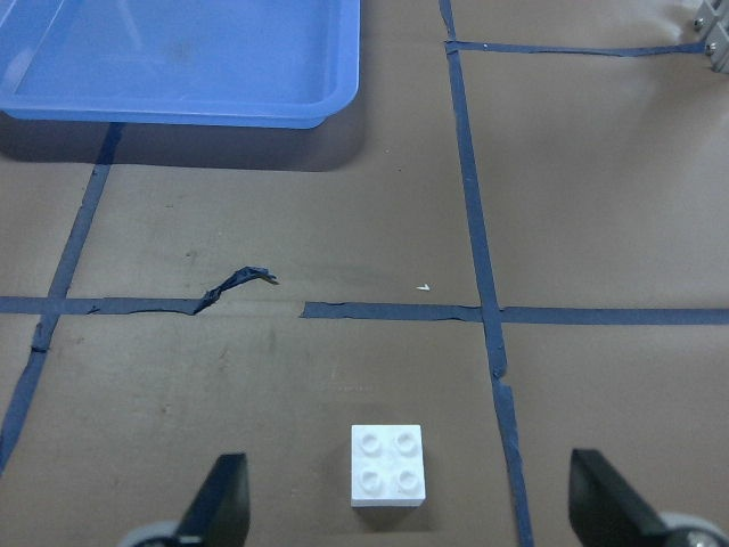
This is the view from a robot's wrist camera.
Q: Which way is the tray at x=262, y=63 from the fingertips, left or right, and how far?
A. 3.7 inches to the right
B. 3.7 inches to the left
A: B
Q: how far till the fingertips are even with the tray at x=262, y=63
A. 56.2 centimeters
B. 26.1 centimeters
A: B
